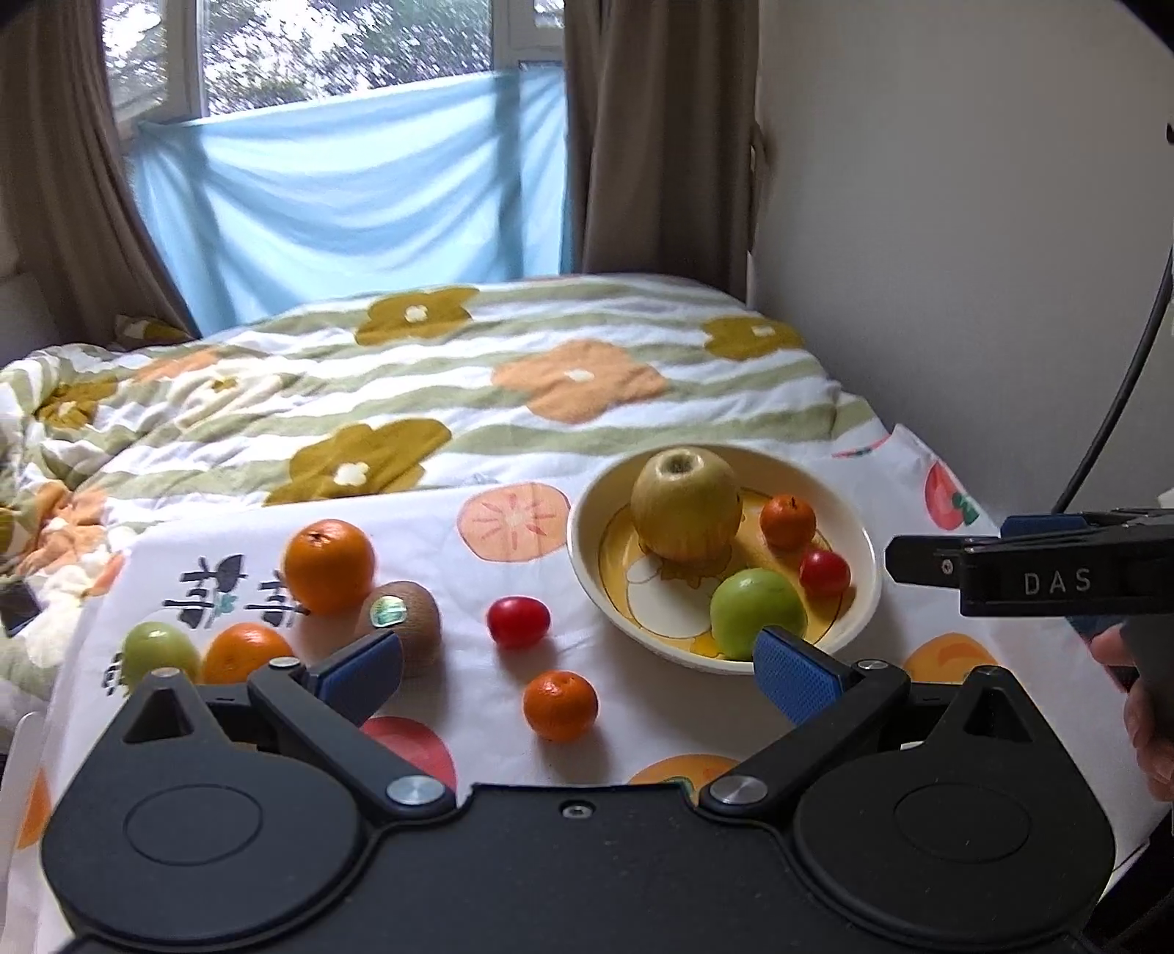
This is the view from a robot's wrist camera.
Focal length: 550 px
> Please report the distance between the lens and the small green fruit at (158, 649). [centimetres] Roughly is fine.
roughly 24cm
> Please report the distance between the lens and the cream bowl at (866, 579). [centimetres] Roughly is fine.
roughly 31cm
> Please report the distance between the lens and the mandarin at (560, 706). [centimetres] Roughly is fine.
roughly 25cm
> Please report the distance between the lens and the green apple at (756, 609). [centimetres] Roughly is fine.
roughly 26cm
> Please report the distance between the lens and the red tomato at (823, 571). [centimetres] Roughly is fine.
roughly 31cm
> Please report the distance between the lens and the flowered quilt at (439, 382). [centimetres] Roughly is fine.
roughly 91cm
